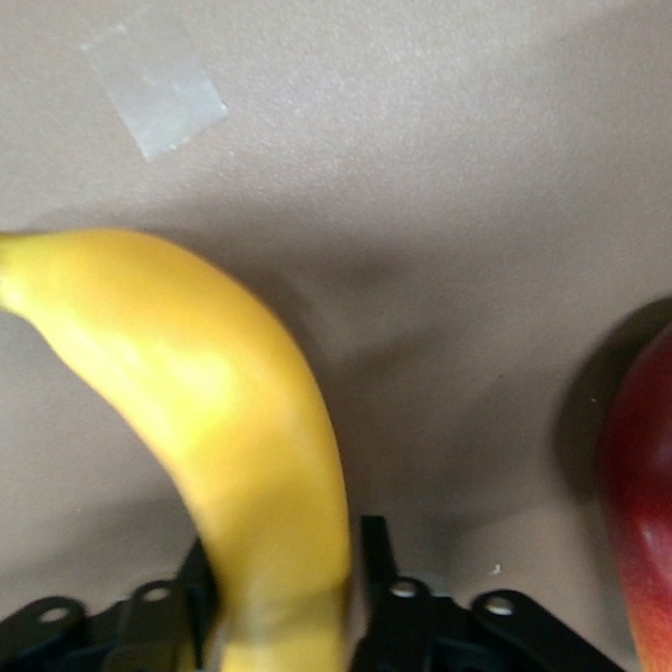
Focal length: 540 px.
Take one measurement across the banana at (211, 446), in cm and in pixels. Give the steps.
Physical span ≈ 11.7 cm
Endpoints: (41, 234), (345, 613)
Span in the image = sqrt((345 - 41)^2 + (613 - 234)^2) = 486 px
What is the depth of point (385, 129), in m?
0.135
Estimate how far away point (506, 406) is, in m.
0.156
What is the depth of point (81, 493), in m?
0.158
